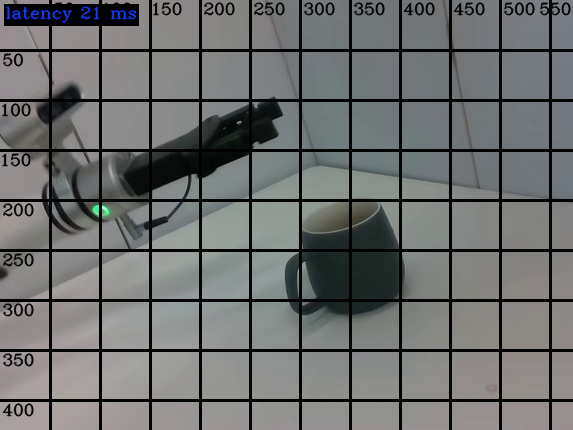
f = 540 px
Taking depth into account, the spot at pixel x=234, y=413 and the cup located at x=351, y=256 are one hundred sixty-three millimetres apart.
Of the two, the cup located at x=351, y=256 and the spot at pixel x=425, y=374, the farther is the cup located at x=351, y=256.
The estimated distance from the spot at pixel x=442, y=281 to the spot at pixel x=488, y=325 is eighty-four millimetres.
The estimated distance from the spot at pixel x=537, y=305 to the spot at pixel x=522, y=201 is two hundred eight millimetres.
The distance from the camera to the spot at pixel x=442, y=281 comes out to five hundred fourteen millimetres.
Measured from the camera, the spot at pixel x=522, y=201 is six hundred nineteen millimetres away.
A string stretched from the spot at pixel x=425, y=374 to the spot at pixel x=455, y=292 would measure one hundred ten millimetres.
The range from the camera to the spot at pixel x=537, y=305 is four hundred forty millimetres.
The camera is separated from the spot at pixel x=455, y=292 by four hundred ninety-two millimetres.
